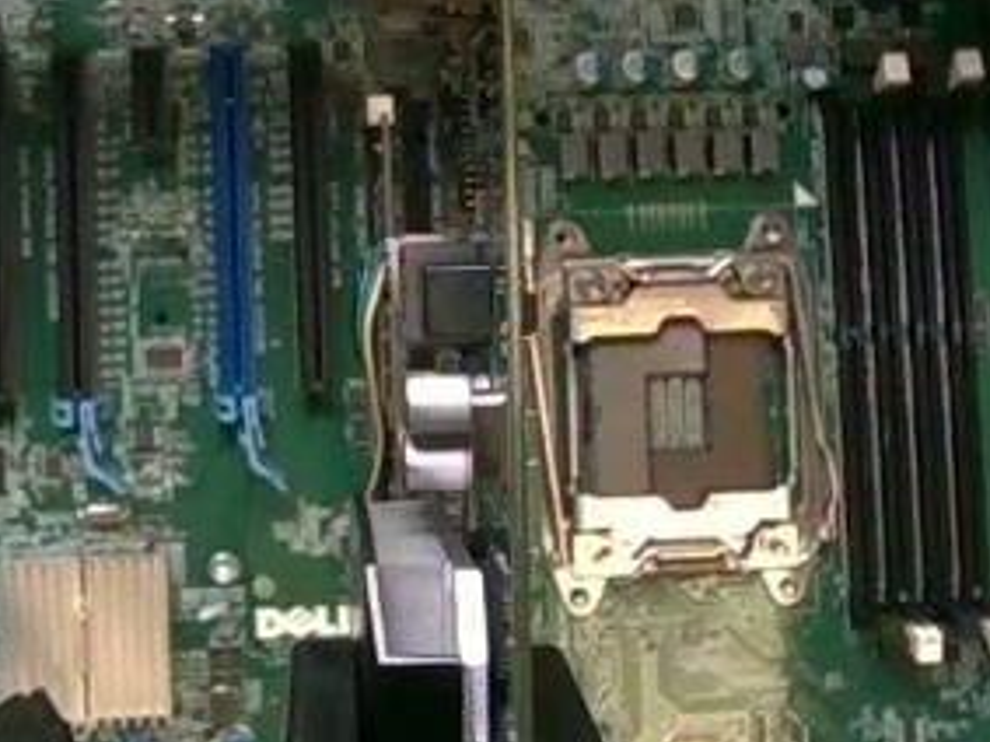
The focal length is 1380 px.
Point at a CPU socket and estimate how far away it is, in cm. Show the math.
Pixel: (683, 418)
Edges: (676, 256), (687, 567)
Size in pixels = sqrt((687 - 676)^2 + (567 - 256)^2) = 311 px
Actual size: about 8.1 cm
Distance from the camera = focal length * actual size / size in pixels = 1380 * 8.1 / 311 = 35.9 cm
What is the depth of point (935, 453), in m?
0.364
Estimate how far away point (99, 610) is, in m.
0.351
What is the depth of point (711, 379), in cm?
36.4
